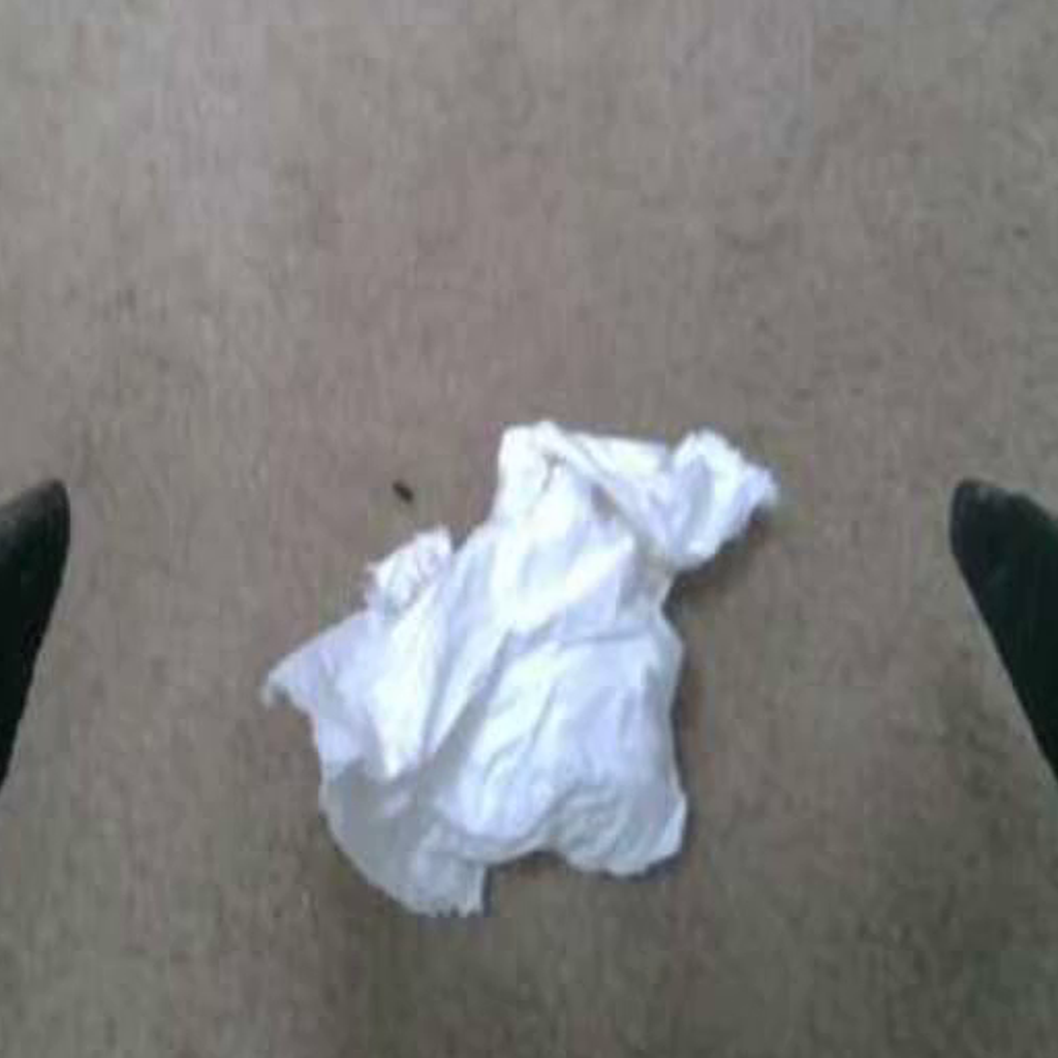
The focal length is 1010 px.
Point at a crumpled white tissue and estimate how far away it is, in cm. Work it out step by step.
Pixel: (534, 662)
Endpoints: (360, 874), (764, 469)
Size in the image = sqrt((764 - 360)**2 + (874 - 469)**2) = 572 px
Real size ~ 8.3 cm
Distance from the camera = focal length * real size / size in the image = 1010 * 8.3 / 572 = 14.7 cm
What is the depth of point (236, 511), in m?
0.178
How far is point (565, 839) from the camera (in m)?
0.150
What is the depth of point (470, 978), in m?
0.157
